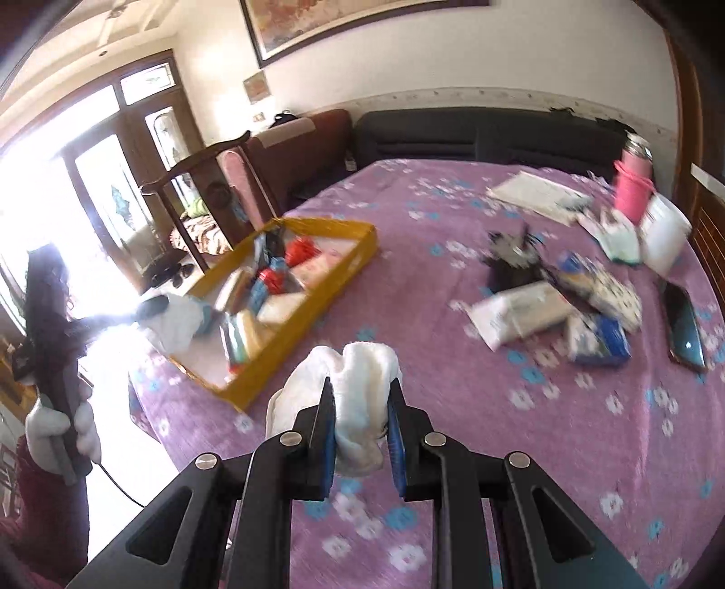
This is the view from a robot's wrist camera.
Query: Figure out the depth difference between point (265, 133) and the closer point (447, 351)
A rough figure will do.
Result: 98 cm behind.
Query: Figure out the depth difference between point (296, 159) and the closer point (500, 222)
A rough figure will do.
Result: 102 cm behind.
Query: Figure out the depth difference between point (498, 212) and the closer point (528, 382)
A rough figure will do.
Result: 21 cm behind.
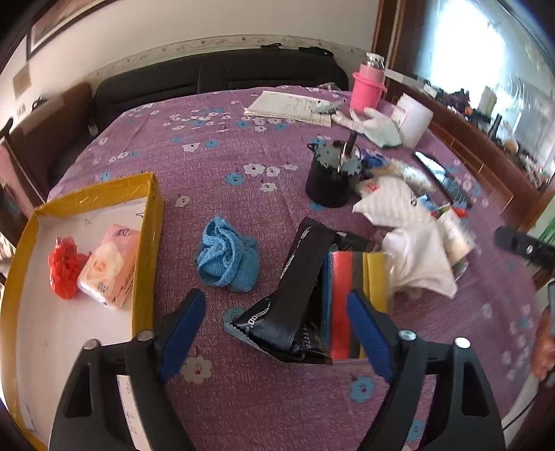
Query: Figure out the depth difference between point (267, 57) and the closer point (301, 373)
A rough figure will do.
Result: 93 cm behind.
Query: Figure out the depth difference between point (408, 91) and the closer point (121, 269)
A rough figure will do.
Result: 73 cm behind.
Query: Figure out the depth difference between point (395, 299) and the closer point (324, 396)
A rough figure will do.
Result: 5 cm behind.
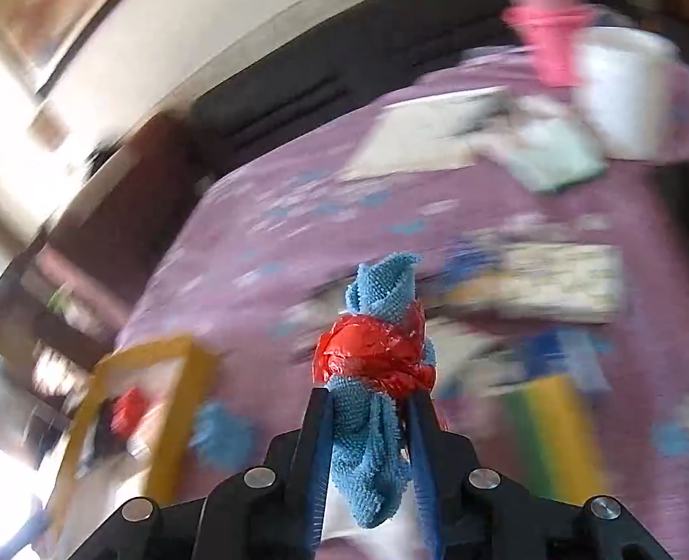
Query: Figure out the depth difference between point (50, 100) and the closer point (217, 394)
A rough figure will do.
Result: 140 cm behind.
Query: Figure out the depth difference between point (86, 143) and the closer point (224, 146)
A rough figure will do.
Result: 36 cm behind.
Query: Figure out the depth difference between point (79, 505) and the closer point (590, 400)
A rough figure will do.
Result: 17 cm behind.
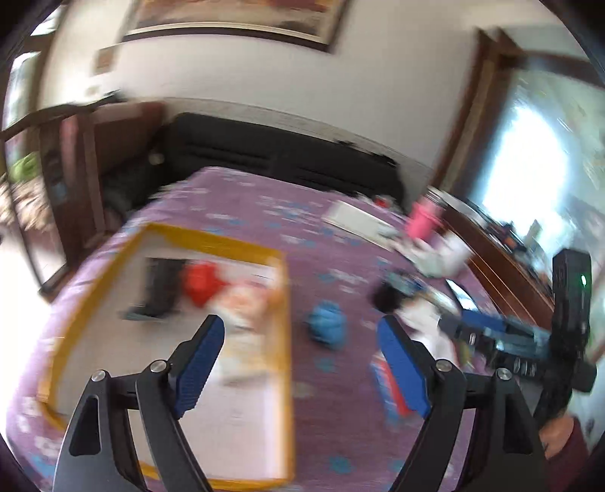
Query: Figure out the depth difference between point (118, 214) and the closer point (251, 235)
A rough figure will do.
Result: 55 cm behind.
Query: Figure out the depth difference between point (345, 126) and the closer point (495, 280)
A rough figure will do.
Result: 72 cm behind.
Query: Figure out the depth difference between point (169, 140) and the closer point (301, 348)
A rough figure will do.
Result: 102 cm behind.
